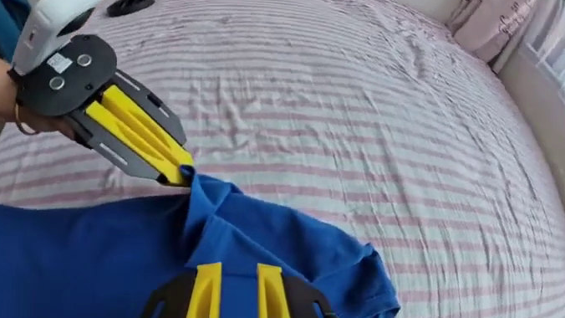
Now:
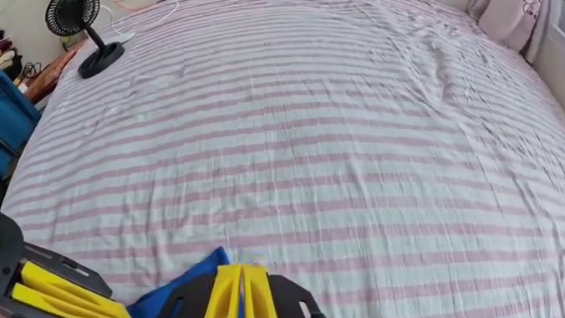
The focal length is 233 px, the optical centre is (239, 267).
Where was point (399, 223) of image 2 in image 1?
[397, 127]
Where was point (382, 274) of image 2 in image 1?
[392, 148]
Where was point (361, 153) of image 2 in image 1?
[368, 89]
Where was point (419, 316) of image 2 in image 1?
[419, 176]
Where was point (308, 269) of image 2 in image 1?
[347, 137]
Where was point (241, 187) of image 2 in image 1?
[294, 89]
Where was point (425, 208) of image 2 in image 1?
[410, 124]
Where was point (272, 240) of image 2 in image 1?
[321, 119]
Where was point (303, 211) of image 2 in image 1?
[338, 108]
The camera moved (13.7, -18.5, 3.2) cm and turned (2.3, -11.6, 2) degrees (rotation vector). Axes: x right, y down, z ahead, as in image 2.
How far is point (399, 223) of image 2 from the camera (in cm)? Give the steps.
In image 1: (397, 127)
Lens distortion: too large to triangulate
Estimated depth ~ 21.4 cm
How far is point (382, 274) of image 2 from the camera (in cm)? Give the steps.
In image 1: (392, 148)
Lens distortion: too large to triangulate
Estimated depth ~ 20.6 cm
